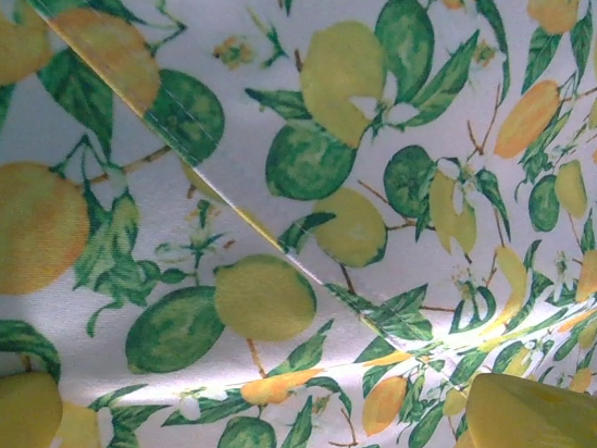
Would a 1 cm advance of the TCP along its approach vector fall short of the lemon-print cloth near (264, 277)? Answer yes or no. Yes.
